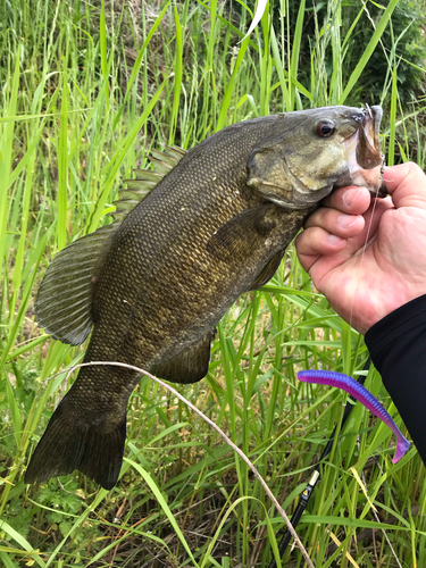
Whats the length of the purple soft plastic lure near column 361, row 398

9.8 cm.

